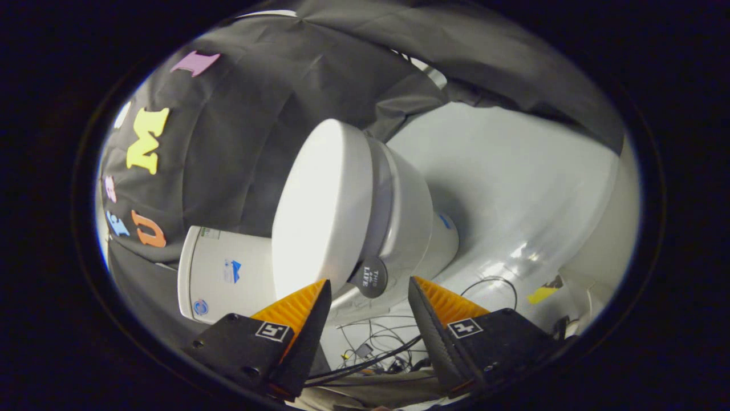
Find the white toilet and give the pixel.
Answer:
(410, 211)

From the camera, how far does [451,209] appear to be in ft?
1.863

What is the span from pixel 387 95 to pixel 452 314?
1.045 m

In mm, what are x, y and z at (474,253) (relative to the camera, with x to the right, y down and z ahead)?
(306, 154, 463)

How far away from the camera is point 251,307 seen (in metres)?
0.327

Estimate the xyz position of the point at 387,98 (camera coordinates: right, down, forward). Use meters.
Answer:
(0.092, -0.674, 0.814)

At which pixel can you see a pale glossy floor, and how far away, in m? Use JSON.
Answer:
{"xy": [513, 188], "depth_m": 0.426}

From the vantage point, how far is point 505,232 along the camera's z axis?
1.353ft

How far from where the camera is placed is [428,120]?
77.2cm

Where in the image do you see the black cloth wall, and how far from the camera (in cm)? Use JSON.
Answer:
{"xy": [244, 165], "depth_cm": 77.2}

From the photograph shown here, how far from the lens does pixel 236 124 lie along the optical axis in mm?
606

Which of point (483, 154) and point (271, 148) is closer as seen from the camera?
point (483, 154)

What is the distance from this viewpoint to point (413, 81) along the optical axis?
0.694 m

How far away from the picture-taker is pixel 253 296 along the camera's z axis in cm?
35.8

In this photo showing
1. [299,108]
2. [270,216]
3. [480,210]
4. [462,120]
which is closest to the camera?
[480,210]

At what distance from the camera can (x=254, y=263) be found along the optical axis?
44.1 cm

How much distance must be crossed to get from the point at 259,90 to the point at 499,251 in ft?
3.849

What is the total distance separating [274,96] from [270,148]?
320mm

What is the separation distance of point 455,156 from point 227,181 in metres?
1.095

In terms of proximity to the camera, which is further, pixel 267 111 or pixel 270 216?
pixel 270 216

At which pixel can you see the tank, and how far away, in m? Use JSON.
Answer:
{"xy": [228, 274], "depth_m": 0.359}
